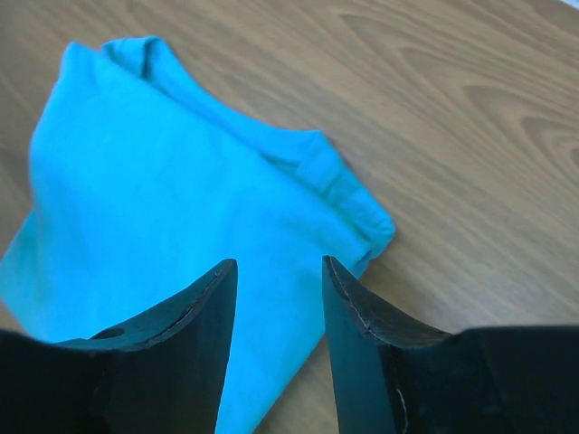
In terms of distance to the camera, which is greater: pixel (91, 228) or pixel (493, 214)?
Answer: Pixel (91, 228)
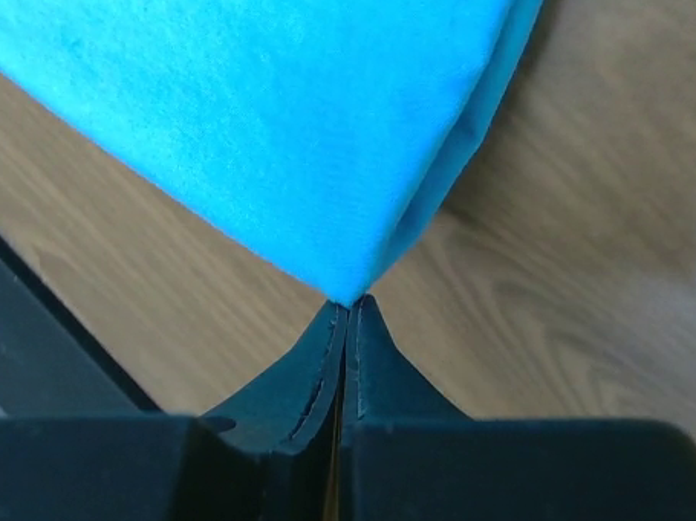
In terms of distance to the camera, which is greater: pixel (161, 51) or pixel (23, 385)?
Answer: Pixel (23, 385)
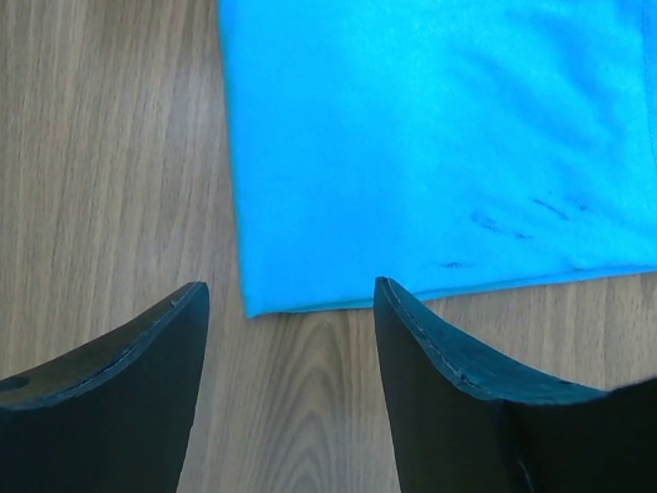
In terms of distance to the camera, which is greater: pixel (226, 79) or pixel (394, 287)?
Answer: Pixel (226, 79)
